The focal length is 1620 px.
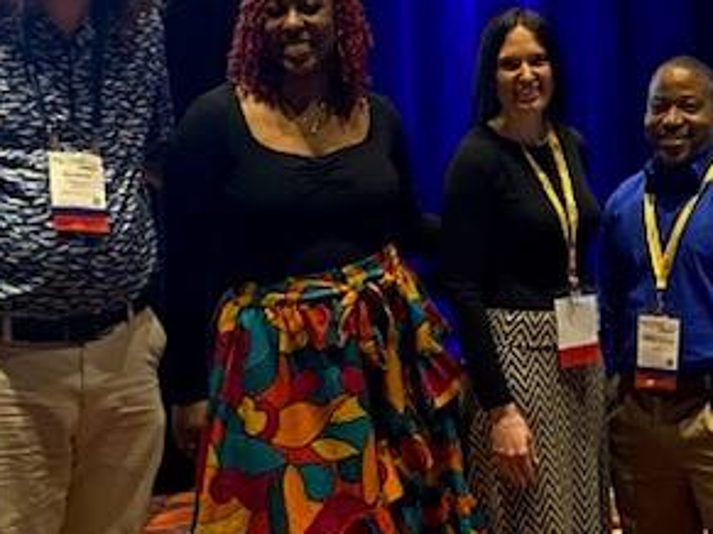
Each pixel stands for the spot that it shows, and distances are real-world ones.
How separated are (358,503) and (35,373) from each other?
0.56 metres

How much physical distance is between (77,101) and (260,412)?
564 mm

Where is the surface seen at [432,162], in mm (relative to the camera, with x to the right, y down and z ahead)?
(278, -379, 5937)

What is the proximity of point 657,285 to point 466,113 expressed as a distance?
3.14 meters

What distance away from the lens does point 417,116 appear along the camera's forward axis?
19.4 feet

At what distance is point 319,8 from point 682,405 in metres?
0.95

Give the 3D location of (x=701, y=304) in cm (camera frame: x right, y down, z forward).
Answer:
(61, 7, 283)

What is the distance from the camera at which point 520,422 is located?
275cm

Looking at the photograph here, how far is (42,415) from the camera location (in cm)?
252

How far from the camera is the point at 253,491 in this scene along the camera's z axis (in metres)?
2.63

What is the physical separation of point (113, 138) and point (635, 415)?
1.06 metres

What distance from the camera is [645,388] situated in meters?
2.89

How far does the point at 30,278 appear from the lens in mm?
2479

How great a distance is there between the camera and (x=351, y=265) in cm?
267

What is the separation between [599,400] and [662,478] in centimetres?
20

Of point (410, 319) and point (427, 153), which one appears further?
point (427, 153)

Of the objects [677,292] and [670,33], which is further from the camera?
[670,33]

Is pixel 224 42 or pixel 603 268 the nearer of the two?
pixel 603 268

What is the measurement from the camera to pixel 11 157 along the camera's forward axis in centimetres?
249

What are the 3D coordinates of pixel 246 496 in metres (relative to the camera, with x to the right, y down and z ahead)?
(-0.18, 0.37, 2.63)

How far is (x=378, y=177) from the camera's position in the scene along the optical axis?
8.79ft
